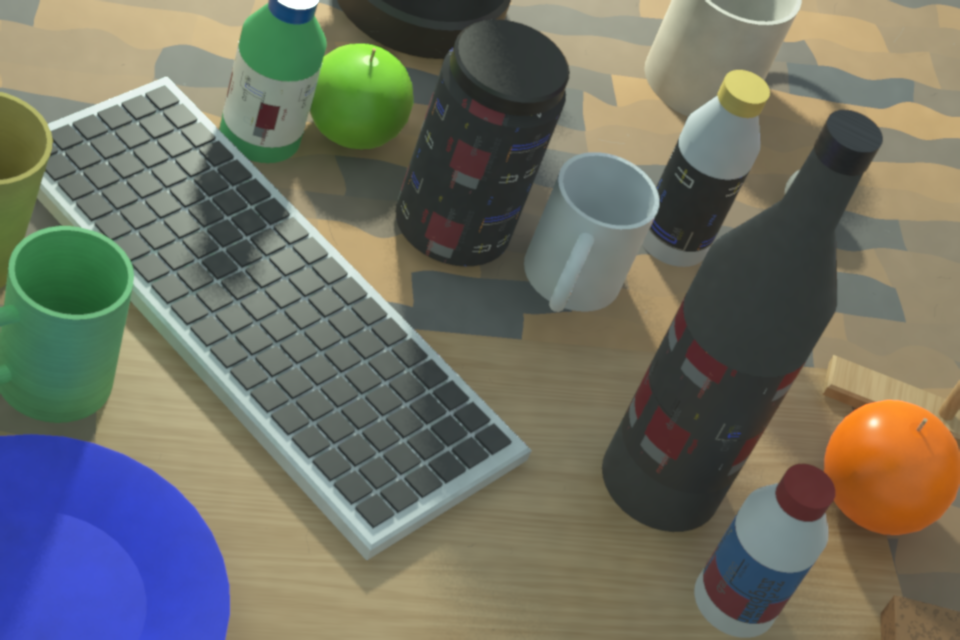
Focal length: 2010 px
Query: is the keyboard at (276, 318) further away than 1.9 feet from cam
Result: yes
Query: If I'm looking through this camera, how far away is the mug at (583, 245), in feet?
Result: 4.0
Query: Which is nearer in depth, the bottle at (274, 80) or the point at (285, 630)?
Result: point at (285, 630)
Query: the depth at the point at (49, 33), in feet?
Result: 4.4
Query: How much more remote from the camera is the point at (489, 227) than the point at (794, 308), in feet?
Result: 0.7
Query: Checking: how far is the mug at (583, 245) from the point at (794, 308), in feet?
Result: 0.7
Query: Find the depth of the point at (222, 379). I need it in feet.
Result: 3.8
